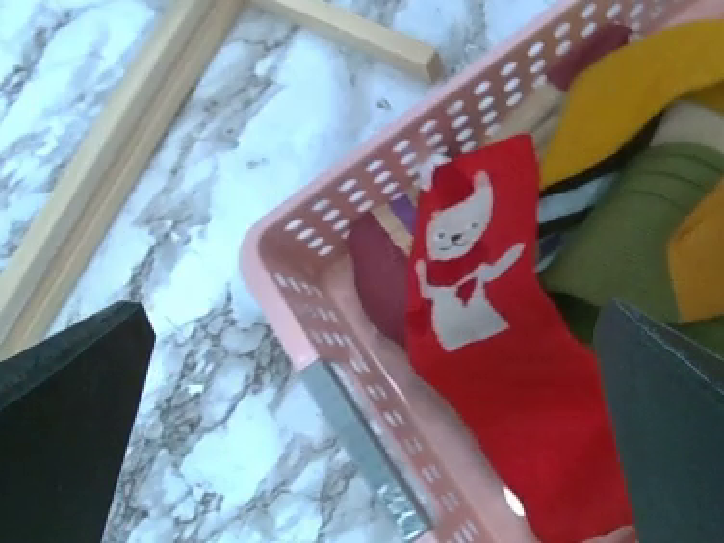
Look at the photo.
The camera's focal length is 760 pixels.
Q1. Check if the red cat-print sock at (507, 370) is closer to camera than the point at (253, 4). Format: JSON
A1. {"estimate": true}

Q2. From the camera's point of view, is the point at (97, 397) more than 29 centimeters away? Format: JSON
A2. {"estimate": false}

